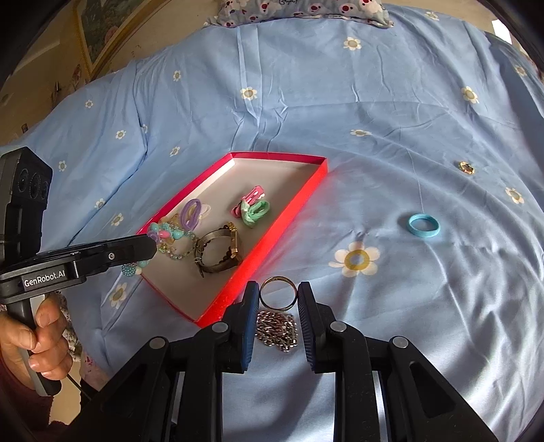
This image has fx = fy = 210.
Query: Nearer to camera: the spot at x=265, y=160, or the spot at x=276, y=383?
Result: the spot at x=276, y=383
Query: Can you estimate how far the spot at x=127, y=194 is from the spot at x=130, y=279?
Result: 0.435 m
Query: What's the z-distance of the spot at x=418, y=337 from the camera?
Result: 0.119 m
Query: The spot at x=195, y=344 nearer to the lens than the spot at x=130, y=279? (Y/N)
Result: Y
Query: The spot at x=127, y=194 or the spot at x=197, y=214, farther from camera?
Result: the spot at x=127, y=194
